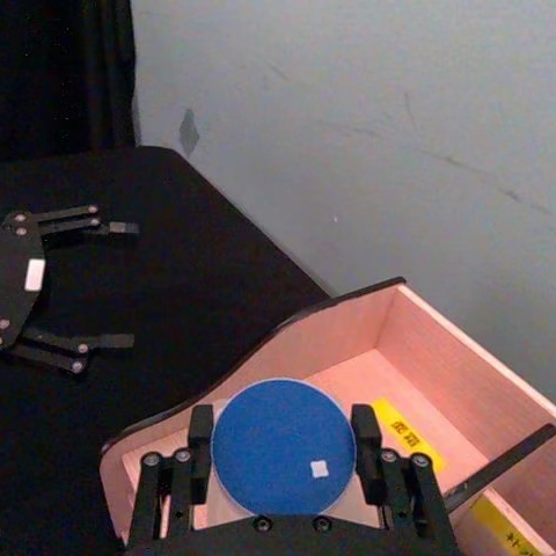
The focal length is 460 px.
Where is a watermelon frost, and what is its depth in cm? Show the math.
Pixel: (283, 456)
Opposite edges: (212, 447), (355, 447)
Span in the image = 355 - 212 = 143 px
True span: about 4.7 cm
Depth = focal length * true span / span in the image = 460 * 4.7 / 143 = 15.1 cm
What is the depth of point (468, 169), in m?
0.315
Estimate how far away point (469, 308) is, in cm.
34.6
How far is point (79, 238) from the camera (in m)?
0.286
